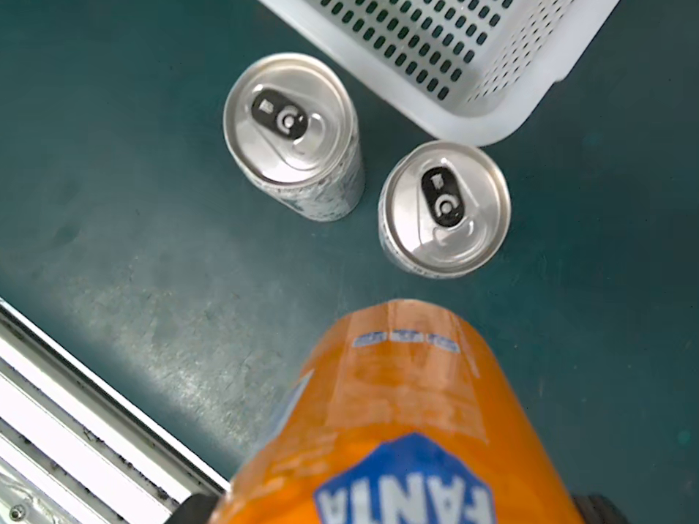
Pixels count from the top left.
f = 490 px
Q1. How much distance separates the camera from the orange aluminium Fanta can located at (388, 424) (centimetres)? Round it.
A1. Depth: 7 cm.

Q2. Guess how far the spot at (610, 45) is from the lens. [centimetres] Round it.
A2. The depth is 35 cm.

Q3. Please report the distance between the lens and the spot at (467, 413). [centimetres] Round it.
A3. I'd say 8 cm.

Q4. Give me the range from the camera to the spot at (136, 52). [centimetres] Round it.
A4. 37 cm, roughly.

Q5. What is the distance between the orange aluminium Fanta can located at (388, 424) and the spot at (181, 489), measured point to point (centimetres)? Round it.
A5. About 33 cm, straight-line.

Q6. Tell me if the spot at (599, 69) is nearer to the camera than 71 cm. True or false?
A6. true

